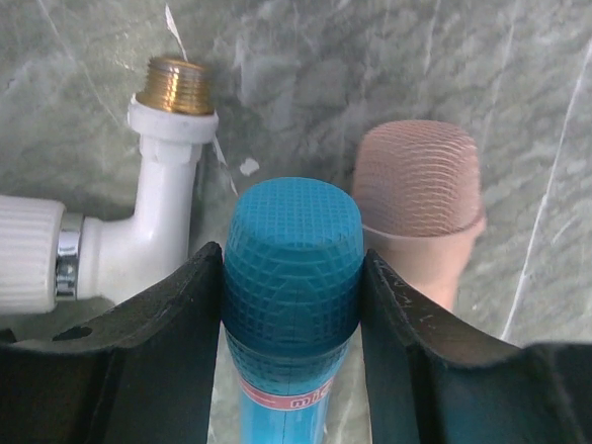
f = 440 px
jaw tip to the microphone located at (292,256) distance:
36 millimetres
